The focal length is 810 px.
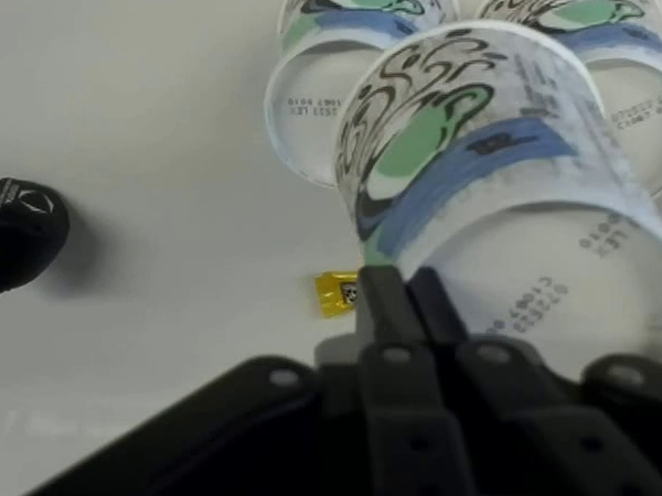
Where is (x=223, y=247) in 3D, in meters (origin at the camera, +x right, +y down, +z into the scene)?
(-0.063, 0.000, 0.464)

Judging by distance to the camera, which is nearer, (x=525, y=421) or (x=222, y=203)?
(x=525, y=421)

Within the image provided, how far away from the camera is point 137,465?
0.327ft

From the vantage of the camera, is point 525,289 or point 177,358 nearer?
point 525,289

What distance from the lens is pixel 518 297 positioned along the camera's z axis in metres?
0.174

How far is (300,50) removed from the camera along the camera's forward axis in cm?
28.2

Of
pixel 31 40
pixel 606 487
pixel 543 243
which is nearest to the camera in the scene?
pixel 606 487

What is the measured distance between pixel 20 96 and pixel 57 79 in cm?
2.6

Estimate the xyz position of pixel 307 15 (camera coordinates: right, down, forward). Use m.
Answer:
(-0.009, -0.090, 0.311)

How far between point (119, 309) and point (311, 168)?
0.758 feet

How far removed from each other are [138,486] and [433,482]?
0.113 feet

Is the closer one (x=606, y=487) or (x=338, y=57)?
(x=606, y=487)

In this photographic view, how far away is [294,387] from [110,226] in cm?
36.9

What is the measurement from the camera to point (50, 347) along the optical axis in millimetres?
517

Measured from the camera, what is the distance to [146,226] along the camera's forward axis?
0.462 m

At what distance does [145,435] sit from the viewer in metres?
0.106

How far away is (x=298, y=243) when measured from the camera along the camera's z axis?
457 millimetres

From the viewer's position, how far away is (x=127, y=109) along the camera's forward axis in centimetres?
42.7

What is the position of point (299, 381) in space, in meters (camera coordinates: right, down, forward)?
(-0.005, 0.020, 0.120)

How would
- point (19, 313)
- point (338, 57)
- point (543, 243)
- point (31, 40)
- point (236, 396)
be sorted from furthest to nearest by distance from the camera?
point (19, 313)
point (31, 40)
point (338, 57)
point (543, 243)
point (236, 396)

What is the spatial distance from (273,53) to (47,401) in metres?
0.296

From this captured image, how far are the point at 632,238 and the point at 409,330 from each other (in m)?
0.057

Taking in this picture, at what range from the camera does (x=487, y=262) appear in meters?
0.172
